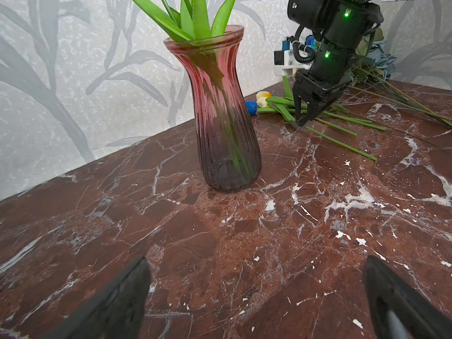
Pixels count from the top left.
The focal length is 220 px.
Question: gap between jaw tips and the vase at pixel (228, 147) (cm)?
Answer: 23.1

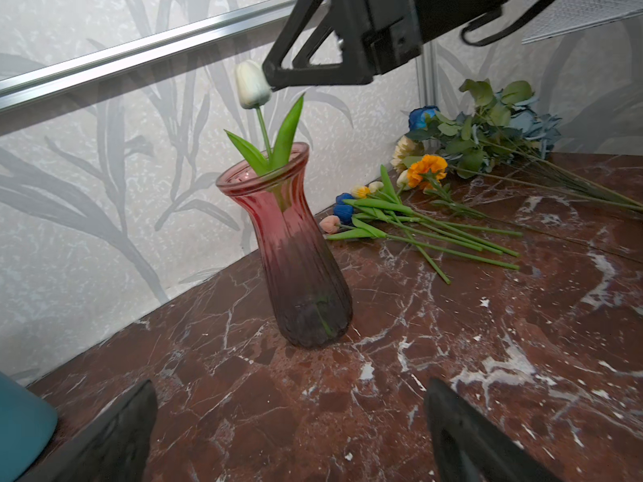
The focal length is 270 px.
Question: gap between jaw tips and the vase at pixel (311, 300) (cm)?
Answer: 21.7

